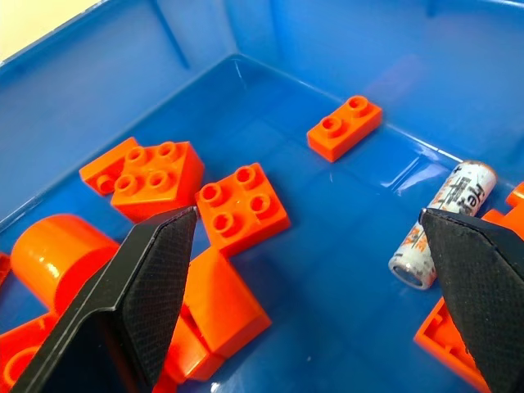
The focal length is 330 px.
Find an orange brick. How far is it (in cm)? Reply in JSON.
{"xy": [242, 212], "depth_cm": 12.9}
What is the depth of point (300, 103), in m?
0.17
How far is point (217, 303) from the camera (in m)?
0.10
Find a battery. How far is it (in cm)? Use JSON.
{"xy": [472, 180], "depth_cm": 11.5}
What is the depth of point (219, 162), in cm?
16.3
